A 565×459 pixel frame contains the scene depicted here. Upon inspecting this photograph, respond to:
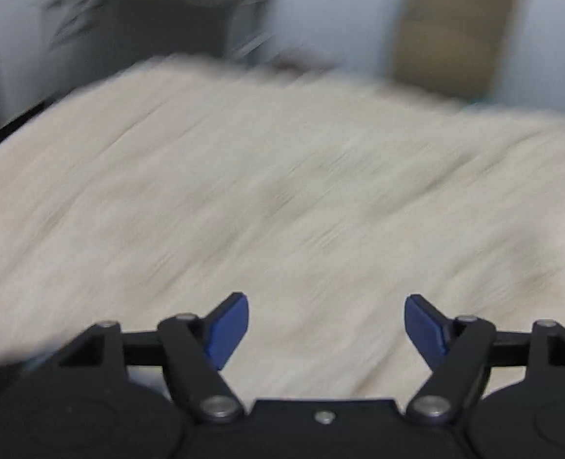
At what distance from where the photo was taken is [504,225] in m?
0.337

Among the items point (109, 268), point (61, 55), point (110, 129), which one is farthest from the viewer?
point (61, 55)

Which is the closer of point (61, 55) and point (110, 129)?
point (110, 129)

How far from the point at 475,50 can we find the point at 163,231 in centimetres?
105.4

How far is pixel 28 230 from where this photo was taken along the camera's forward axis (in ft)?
1.073

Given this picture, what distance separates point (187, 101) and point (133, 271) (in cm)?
37.3

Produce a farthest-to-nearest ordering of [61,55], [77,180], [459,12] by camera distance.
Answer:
[61,55], [459,12], [77,180]

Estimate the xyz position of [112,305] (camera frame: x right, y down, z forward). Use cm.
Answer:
(-14.4, 6.3, 27.8)

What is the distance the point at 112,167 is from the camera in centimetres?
40.4

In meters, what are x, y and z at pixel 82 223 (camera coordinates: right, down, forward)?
(-0.210, -0.005, 0.340)

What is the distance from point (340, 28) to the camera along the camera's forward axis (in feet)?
4.367

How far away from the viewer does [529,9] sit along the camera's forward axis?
100.2cm

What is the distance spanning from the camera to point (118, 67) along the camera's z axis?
1.693 metres

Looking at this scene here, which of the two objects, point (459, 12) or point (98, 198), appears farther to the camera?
point (459, 12)

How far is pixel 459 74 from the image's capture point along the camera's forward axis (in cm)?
97.2

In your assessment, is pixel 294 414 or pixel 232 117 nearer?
pixel 294 414

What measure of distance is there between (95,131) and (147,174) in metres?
0.193

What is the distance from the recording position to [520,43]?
1104 mm

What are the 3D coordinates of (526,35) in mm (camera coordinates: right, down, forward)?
(970, -797, 1074)

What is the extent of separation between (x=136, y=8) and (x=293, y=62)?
0.925 metres

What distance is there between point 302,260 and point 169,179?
0.177m

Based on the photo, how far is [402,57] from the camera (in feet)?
3.336

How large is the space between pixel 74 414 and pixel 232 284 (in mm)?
250
